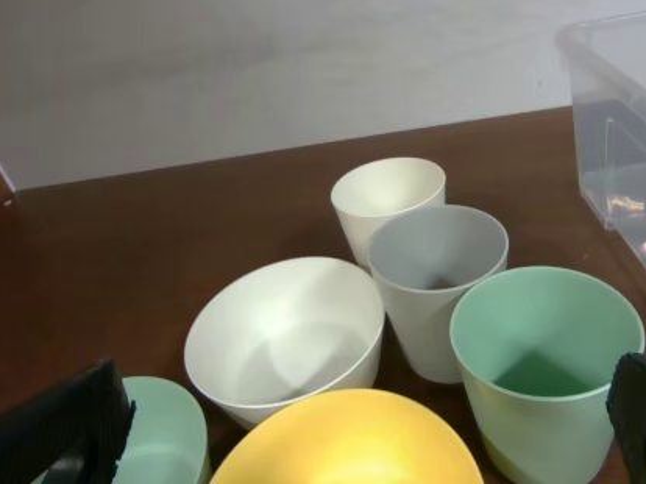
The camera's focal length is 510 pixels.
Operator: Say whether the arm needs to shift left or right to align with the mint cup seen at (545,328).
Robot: right
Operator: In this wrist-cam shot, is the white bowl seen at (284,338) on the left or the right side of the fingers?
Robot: left
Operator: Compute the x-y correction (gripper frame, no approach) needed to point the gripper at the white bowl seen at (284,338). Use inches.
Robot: left by 2.4 inches, down by 6.5 inches
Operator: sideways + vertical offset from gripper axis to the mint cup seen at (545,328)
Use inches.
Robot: right by 3.4 inches, down by 3.8 inches
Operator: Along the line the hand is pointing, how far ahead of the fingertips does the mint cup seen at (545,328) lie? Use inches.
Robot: 5.1 inches
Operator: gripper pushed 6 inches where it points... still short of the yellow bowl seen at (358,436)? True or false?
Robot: false
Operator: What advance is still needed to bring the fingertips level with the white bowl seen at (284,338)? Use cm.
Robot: 20.3 centimeters
